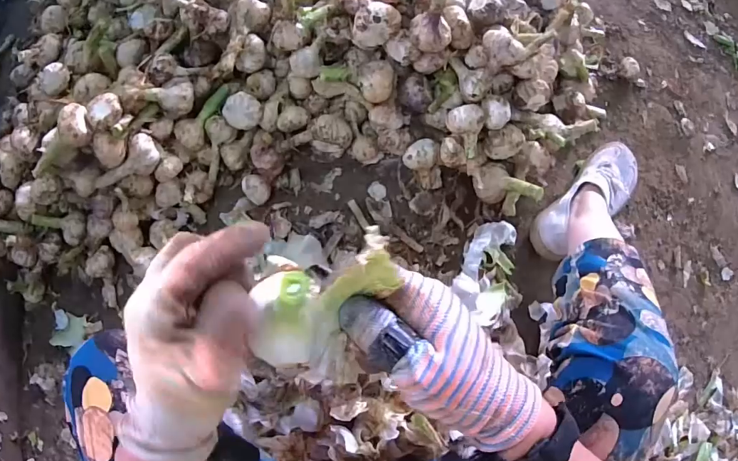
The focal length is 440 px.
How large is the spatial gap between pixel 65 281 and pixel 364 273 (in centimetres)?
64.7

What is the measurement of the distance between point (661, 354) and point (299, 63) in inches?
21.07

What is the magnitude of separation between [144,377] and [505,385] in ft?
0.631

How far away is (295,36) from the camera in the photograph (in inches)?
21.20

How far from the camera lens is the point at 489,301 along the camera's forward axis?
1.953 ft

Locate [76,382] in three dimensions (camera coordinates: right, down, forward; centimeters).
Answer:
(-30.0, 14.5, 35.2)

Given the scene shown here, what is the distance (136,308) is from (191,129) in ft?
1.419

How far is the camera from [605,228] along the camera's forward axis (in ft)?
1.616

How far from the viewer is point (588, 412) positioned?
0.274 meters

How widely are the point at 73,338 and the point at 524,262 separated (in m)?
0.720

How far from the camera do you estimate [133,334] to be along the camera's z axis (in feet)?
0.646

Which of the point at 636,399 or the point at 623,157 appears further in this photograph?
the point at 623,157

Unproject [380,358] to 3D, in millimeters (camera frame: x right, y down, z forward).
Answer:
(5, 62, 208)

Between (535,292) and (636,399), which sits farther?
(535,292)

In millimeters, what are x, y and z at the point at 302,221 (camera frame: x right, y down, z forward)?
(-95, -13, 623)

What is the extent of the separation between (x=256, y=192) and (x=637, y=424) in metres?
0.528

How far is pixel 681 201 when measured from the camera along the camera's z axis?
650mm

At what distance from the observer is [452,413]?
20.6cm

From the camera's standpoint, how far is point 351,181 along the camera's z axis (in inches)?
25.07

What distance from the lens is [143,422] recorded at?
7.96 inches
